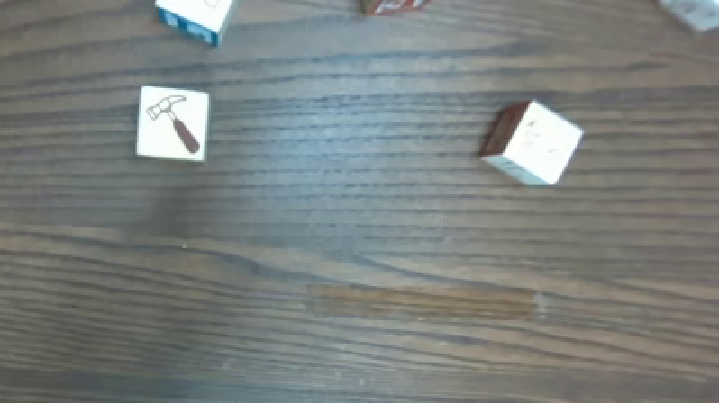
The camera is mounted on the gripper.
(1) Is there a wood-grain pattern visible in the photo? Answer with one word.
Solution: Yes
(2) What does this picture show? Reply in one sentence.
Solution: Several small picture cubes, one with a hammer on its top face, are scattered on a dark wood-grain surface.
(3) What's the camera depth reading for point (x=622, y=36)? Report lengths in cm.
Solution: 33 centimeters
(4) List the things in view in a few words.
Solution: Small printed cubes, wood-grain surface
